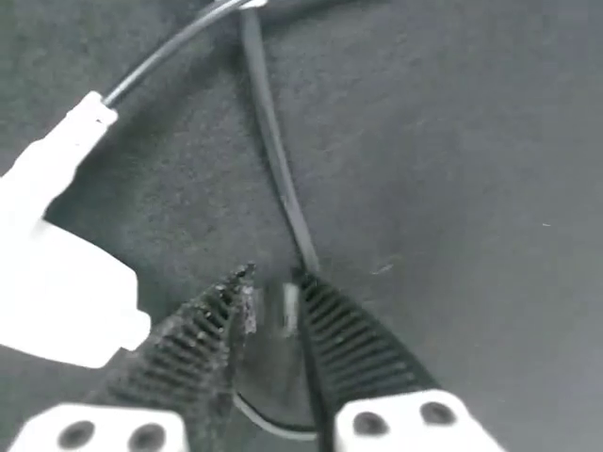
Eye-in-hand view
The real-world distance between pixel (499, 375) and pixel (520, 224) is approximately 83 mm.
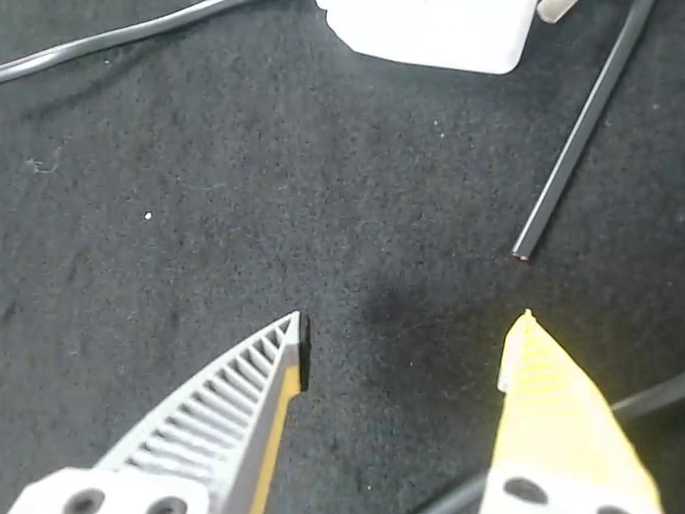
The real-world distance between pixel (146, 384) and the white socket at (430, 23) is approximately 132 mm.
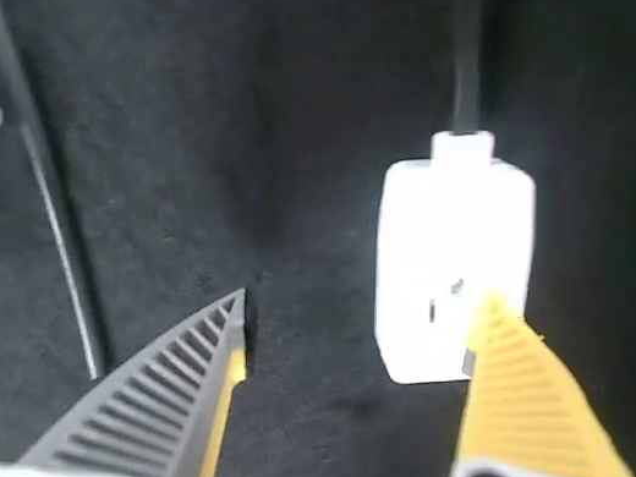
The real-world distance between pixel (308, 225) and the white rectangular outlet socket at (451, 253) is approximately 34 mm.
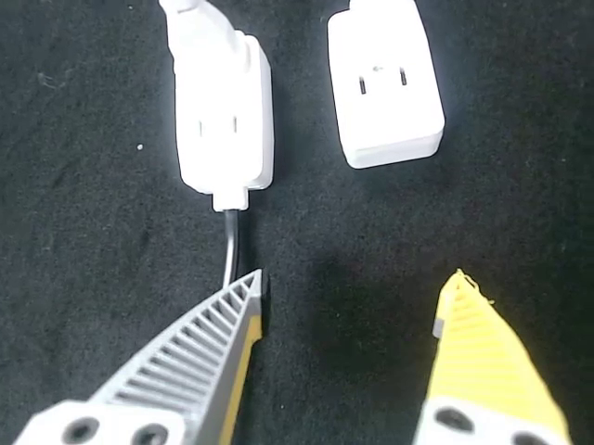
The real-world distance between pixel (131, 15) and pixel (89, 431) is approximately 156 mm.
